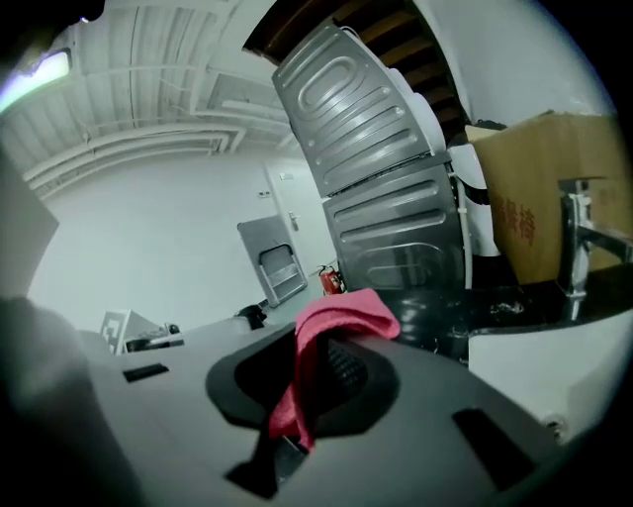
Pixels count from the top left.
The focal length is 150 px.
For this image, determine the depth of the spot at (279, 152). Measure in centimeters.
240.9 cm
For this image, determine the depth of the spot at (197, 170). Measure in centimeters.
149.4 cm
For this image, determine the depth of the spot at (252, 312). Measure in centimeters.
14.2 cm
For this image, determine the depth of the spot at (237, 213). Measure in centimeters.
182.6 cm
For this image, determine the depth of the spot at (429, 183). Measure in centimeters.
36.4 cm
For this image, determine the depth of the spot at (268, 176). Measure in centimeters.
220.4 cm
